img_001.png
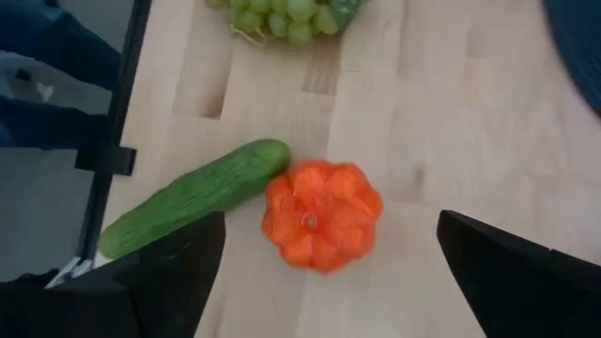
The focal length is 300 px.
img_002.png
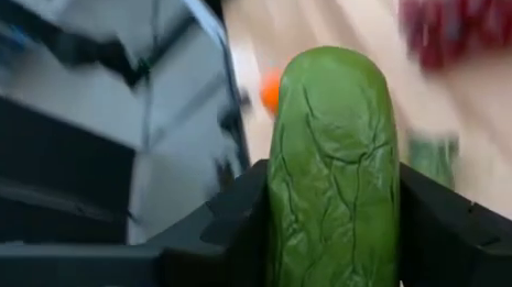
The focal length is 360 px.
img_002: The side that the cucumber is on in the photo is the right.
